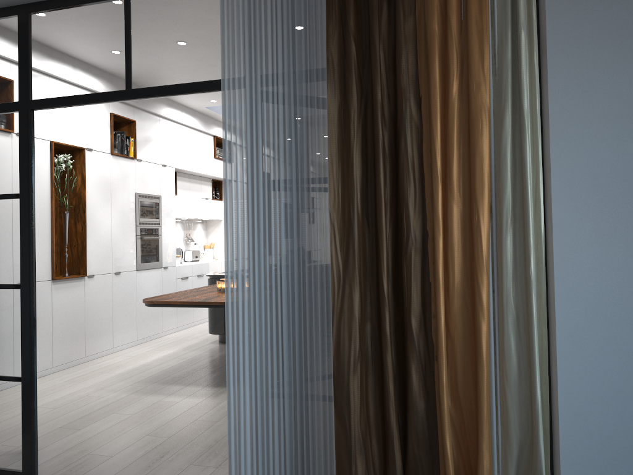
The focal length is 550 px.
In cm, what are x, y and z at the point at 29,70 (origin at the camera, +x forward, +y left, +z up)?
(311, 163, 87)

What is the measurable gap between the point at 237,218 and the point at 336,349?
74cm

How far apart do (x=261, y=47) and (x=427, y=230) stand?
109 cm

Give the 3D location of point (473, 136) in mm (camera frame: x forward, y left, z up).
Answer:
(2109, -605, 334)

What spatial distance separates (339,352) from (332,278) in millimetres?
289

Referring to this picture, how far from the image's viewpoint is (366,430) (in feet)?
7.02

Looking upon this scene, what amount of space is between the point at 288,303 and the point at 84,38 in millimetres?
1890

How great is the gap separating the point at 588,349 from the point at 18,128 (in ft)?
10.2

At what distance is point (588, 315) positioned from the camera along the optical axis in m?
2.10

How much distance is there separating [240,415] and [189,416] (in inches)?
76.8

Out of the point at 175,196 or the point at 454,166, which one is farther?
the point at 175,196

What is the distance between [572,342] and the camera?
2.11m

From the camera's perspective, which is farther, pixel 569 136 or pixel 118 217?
pixel 118 217

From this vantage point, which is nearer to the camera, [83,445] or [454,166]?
[454,166]

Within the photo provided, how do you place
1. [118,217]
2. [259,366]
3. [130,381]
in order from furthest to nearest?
[118,217] → [130,381] → [259,366]

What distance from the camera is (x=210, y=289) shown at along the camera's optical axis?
233 inches

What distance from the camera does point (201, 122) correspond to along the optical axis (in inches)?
345

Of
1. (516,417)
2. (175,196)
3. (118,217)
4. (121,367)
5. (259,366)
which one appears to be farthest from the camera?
(175,196)

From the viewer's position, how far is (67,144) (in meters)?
5.87

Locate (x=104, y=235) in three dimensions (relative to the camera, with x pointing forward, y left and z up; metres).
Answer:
(6.46, 2.50, -0.14)

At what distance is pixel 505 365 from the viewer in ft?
6.86

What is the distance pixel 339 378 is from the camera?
83.8 inches

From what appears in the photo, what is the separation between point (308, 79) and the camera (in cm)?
236
